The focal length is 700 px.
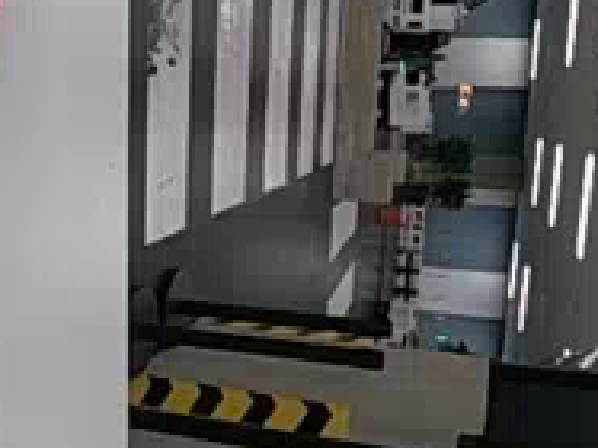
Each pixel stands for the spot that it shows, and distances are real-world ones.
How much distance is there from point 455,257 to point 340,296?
16.367ft

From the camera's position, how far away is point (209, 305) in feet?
9.19

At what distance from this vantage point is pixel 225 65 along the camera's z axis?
10.624 ft

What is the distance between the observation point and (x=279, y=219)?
15.218 ft

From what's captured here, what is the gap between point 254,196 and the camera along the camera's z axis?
12.858 feet

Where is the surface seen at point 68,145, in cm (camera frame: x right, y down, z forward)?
(-18.2, -6.2, 53.3)

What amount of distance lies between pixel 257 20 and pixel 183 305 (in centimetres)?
169.3

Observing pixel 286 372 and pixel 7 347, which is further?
pixel 286 372

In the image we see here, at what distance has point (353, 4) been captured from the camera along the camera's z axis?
6.83m

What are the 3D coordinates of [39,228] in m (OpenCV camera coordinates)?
(-0.194, 0.004, 0.506)

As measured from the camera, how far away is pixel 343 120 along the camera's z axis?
22.433 ft

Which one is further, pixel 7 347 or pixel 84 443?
pixel 84 443

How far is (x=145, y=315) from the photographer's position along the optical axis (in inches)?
97.60

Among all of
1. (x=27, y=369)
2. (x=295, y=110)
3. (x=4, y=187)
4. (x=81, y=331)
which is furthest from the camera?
(x=295, y=110)

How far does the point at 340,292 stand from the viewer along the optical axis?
7.82 m

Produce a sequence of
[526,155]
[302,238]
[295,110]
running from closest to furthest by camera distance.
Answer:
1. [295,110]
2. [302,238]
3. [526,155]

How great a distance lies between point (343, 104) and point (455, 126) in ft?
18.83

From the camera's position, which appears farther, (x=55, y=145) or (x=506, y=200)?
(x=506, y=200)

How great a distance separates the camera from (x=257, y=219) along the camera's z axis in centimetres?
407.6

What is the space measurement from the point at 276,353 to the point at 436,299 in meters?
10.41

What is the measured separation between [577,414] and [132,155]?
1.55m

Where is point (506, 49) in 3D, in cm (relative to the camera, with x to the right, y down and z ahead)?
(343.6, -291.8, 1180.8)

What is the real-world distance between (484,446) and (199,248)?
1.86m
